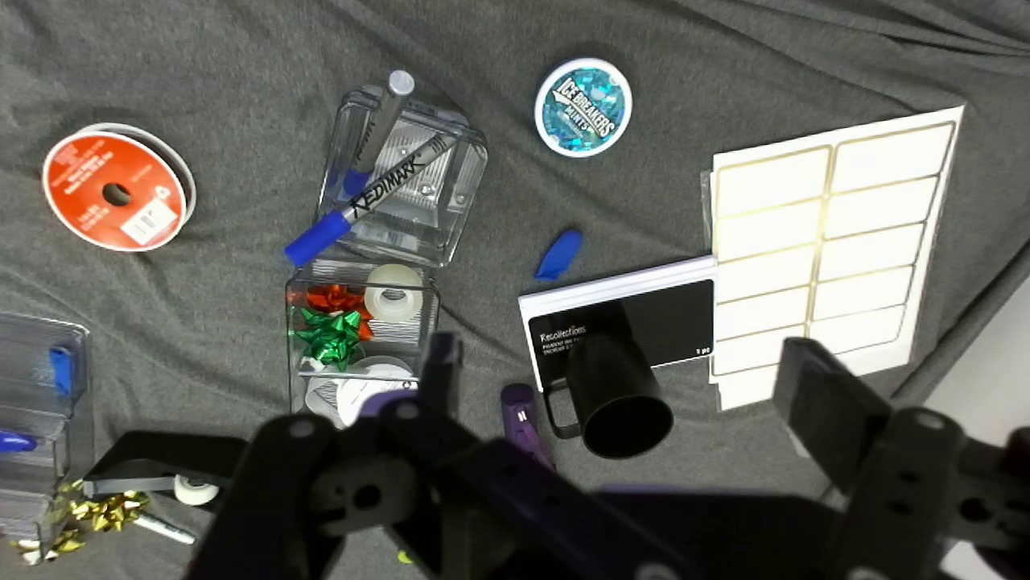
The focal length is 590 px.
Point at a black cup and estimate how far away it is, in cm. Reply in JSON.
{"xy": [624, 413], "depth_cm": 56.9}
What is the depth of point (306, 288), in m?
0.543
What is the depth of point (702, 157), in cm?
52.0
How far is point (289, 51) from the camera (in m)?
0.440
